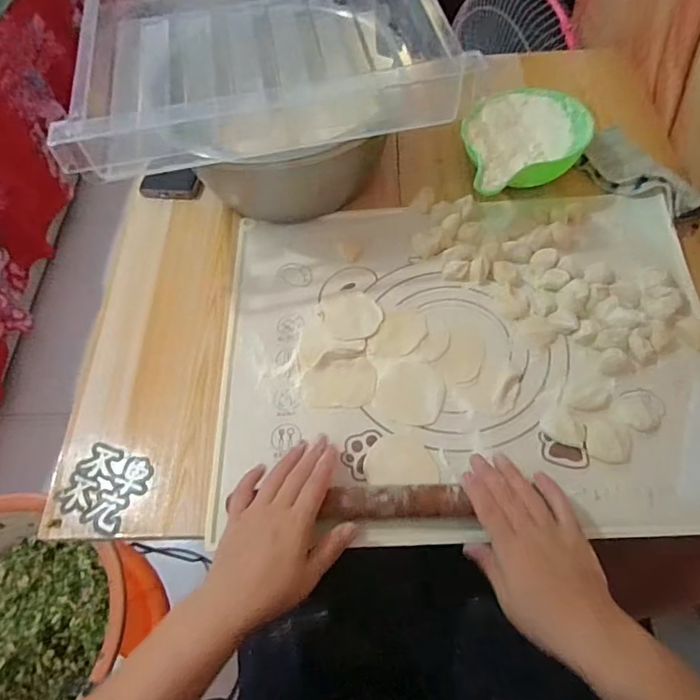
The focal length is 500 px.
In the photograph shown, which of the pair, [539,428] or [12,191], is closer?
[539,428]

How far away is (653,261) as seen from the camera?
55.8 centimetres

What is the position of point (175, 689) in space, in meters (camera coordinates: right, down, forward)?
(-0.110, 0.214, 0.295)

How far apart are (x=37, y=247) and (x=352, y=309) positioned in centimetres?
106.8

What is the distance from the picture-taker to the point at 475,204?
1.977 feet

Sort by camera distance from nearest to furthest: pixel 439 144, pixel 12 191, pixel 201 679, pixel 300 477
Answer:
pixel 201 679, pixel 300 477, pixel 439 144, pixel 12 191

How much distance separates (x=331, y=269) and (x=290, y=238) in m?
0.07

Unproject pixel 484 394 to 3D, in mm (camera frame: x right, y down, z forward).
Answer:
(134, 46, 489)

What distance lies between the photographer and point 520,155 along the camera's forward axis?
25.19 inches

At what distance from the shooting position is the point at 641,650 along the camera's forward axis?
310mm

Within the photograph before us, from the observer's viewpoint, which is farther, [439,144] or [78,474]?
[439,144]

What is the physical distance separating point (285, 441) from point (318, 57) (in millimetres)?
430

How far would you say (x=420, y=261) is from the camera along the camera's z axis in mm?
589

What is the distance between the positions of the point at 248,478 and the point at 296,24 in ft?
1.74

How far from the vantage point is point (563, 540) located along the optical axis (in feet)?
1.20

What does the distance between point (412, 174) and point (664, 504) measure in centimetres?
47.9

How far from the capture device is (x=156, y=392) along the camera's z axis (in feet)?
1.73

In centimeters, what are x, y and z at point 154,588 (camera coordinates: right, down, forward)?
(-26.0, 31.9, 64.0)

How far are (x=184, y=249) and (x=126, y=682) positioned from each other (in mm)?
478

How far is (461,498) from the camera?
0.41m

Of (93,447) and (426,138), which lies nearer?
(93,447)

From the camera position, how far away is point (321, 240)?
62.0 centimetres

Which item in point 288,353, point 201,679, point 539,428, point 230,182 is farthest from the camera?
point 230,182
